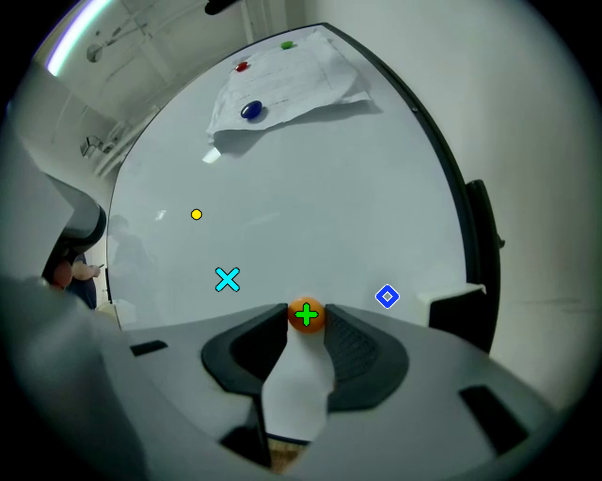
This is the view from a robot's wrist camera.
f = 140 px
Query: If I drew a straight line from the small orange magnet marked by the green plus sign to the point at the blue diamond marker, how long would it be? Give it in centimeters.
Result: 6.3
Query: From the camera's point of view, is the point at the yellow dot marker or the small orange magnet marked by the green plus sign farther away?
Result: point at the yellow dot marker
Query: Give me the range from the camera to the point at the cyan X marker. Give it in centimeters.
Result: 12.8
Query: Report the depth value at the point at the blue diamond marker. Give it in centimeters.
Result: 9.4
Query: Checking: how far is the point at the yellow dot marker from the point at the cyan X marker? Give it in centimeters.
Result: 8.9
